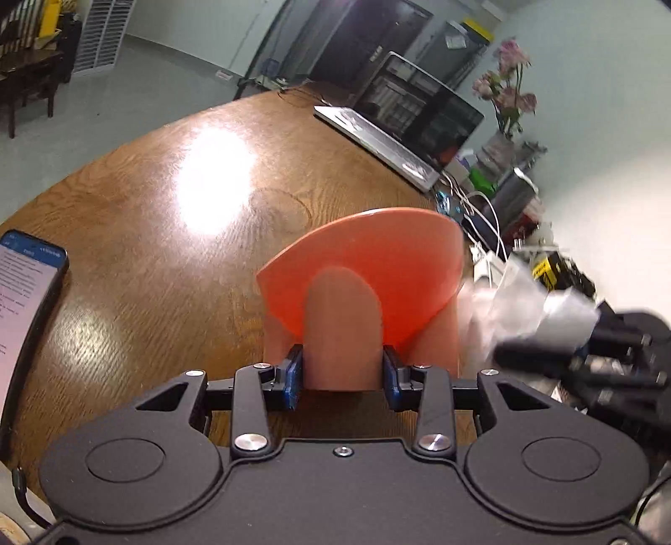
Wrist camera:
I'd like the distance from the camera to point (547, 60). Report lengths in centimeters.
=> 111.0 cm from the camera.
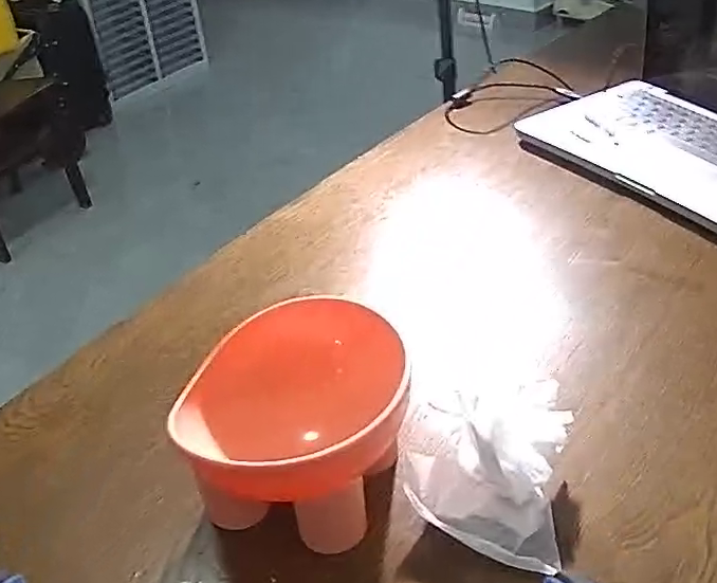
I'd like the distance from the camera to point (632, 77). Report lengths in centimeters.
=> 94.6 cm from the camera.
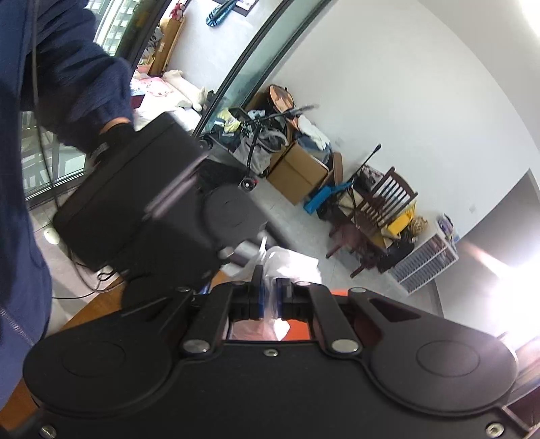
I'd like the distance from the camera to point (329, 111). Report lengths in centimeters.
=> 256.2 cm from the camera.
